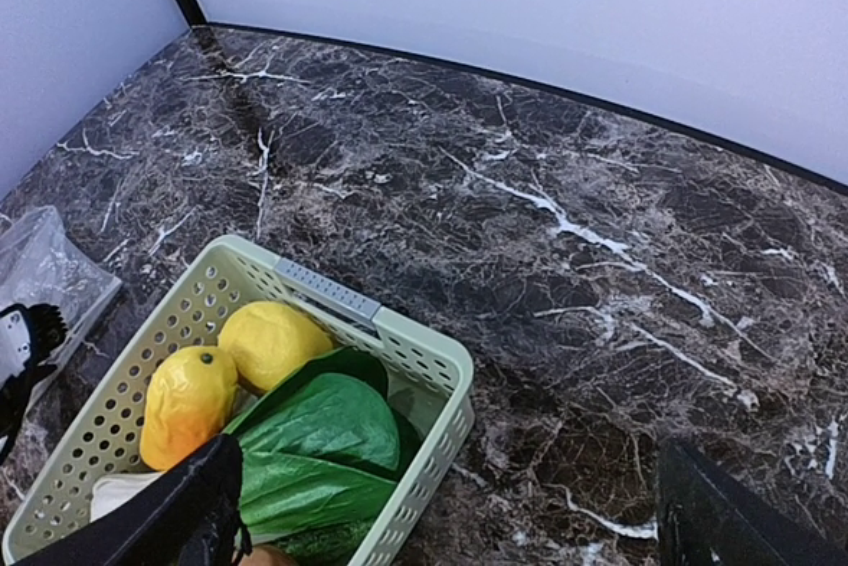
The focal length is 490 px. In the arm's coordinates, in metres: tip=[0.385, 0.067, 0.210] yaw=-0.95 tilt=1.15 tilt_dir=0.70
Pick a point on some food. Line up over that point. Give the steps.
Food: at (269, 339)
Spot straight below the gripper: (506, 532)
Error right in the image ≈ -0.137 m
Error up in the image ≈ 0.108 m
Image right, in the arm's axes = (cos(yaw), sin(yaw)) = (cos(-0.95), sin(-0.95)) = (0.582, -0.813)
Image up, in the arm's axes = (-sin(yaw), cos(yaw)) = (0.813, 0.582)
Move = error right * image right + error up * image up = -0.137 * (0.582, -0.813) + 0.108 * (0.813, 0.582) = (0.008, 0.174) m
Goal = tip + move = (0.385, 0.067) + (0.008, 0.174) = (0.393, 0.241) m
Distance to move = sqrt(0.008^2 + 0.174^2) = 0.174 m
Lined up already (within 0.02 m)? 0.174 >= 0.02, so no
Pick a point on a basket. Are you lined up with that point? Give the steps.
Basket: at (429, 367)
Spot straight below the gripper: (506, 532)
Error right in the image ≈ -0.035 m
Error up in the image ≈ 0.087 m
Image right, in the arm's axes = (cos(yaw), sin(yaw)) = (cos(-0.95), sin(-0.95)) = (0.582, -0.813)
Image up, in the arm's axes = (-sin(yaw), cos(yaw)) = (0.813, 0.582)
Move = error right * image right + error up * image up = -0.035 * (0.582, -0.813) + 0.087 * (0.813, 0.582) = (0.050, 0.079) m
Goal = tip + move = (0.385, 0.067) + (0.050, 0.079) = (0.435, 0.146) m
Distance to move = sqrt(0.050^2 + 0.079^2) = 0.093 m
Lined up (within 0.02 m)? 0.093 >= 0.02, so no
